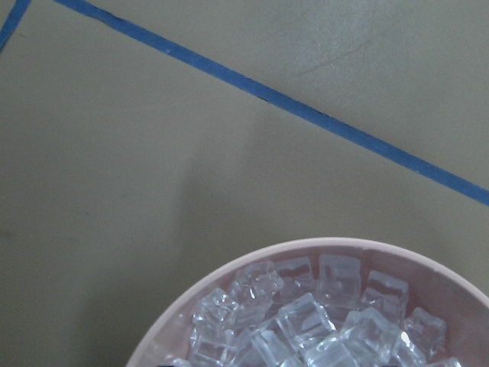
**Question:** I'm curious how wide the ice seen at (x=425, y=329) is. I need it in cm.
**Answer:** 2.5

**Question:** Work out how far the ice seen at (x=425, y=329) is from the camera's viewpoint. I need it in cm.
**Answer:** 20.2

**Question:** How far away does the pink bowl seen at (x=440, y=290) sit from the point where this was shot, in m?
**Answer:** 0.175

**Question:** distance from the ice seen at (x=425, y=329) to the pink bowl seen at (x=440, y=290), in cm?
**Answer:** 4.1

